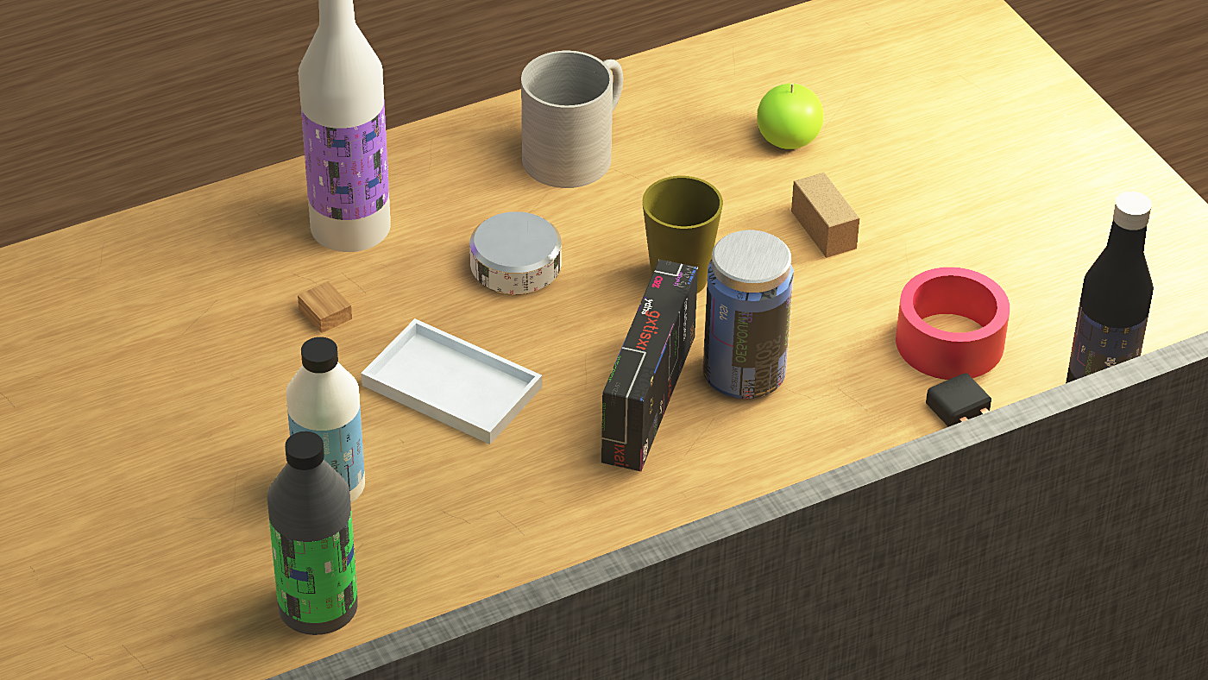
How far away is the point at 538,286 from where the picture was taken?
2.629m

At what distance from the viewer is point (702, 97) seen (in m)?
2.848

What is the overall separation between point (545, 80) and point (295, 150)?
1385mm

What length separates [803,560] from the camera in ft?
5.795

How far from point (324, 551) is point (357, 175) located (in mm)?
470

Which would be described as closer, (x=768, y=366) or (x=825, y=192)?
(x=768, y=366)

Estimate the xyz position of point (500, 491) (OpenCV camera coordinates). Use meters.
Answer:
(-0.090, 0.130, 2.453)

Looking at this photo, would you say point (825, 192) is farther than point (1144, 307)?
Yes

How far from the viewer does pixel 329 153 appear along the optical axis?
259.3 centimetres

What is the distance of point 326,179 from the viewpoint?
2.617 metres

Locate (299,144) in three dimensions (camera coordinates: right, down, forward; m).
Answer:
(-0.437, -0.281, 4.093)

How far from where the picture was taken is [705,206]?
2620 millimetres

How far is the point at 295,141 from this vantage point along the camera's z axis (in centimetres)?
409.8

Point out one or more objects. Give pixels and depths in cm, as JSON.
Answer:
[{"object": "tray", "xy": [452, 380], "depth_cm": 254.6}, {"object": "bottle", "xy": [312, 540], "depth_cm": 225.5}]

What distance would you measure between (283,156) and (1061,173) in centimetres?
158.9

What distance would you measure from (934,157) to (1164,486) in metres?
0.922

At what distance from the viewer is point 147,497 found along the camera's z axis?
244.3cm
